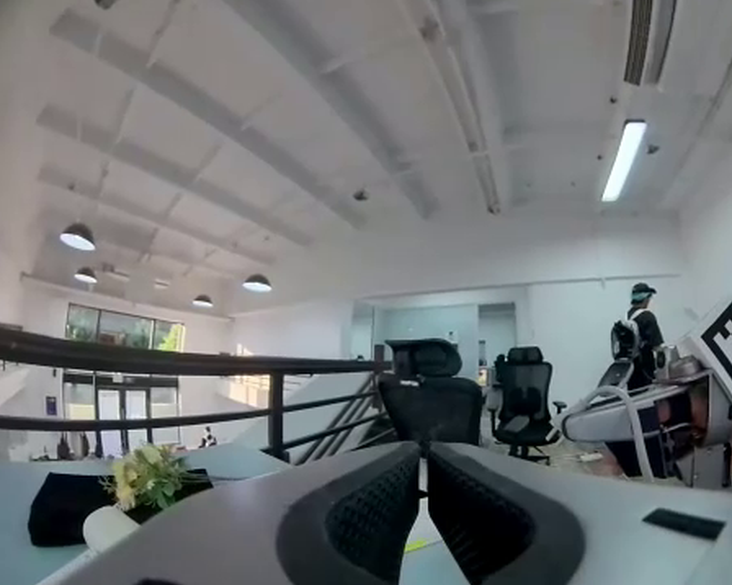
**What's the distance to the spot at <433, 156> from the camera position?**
10.2ft or so.

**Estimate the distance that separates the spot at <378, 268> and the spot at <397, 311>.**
Roughly 5.3ft.

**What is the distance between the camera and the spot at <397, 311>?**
I'd say 19.5ft.

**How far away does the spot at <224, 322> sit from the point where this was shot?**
It's 23.0ft away.

